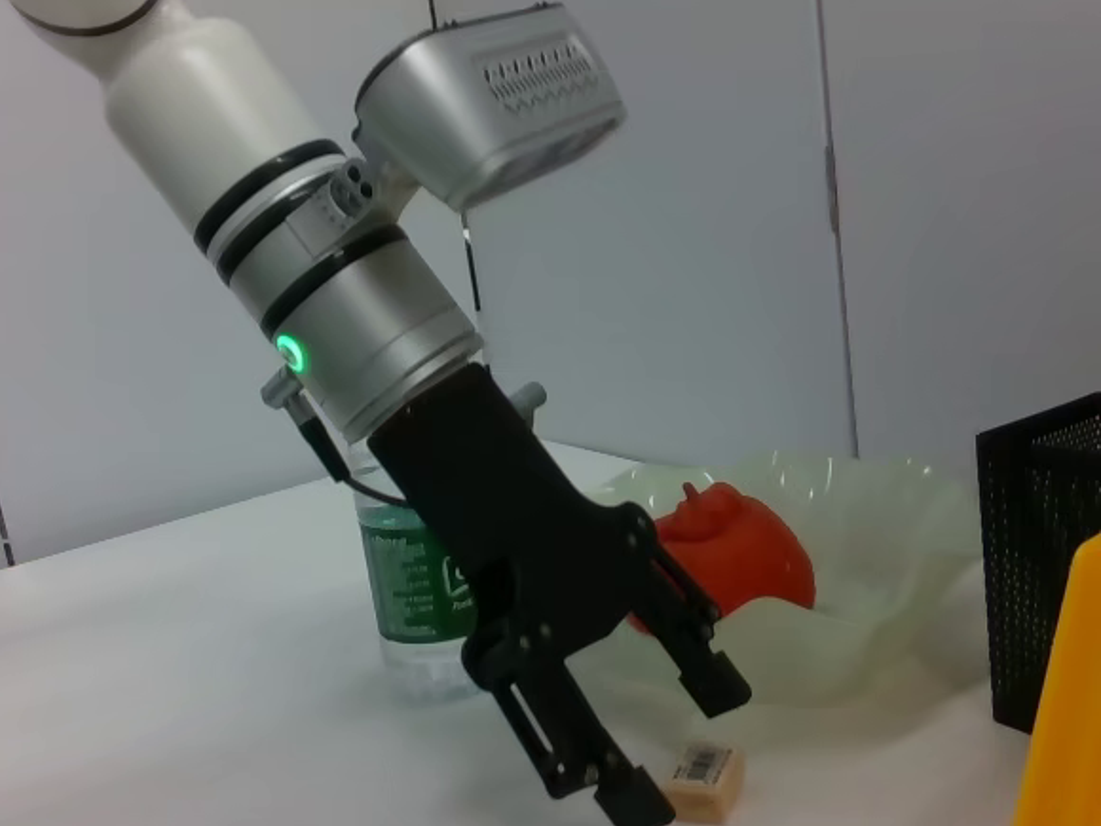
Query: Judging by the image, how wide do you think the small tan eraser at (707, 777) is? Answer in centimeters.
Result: 2.6
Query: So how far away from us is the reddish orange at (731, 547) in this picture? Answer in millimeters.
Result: 501
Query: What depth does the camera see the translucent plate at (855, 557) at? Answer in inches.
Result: 21.9
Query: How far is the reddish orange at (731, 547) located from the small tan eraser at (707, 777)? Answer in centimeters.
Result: 12.8
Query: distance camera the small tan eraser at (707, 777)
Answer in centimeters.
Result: 39.5
